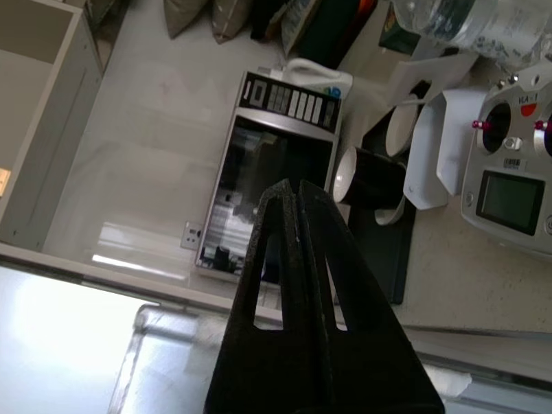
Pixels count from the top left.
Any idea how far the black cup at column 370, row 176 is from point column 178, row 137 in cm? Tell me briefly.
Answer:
roughly 88.3 cm
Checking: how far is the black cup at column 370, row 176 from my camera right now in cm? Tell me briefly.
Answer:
Somewhere near 69.3 cm.
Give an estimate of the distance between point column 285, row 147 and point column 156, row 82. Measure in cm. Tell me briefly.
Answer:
About 60.9 cm, straight-line.
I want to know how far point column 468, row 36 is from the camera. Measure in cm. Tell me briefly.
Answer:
Roughly 46.0 cm.
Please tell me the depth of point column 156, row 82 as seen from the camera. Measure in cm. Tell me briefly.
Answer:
Looks like 144.5 cm.
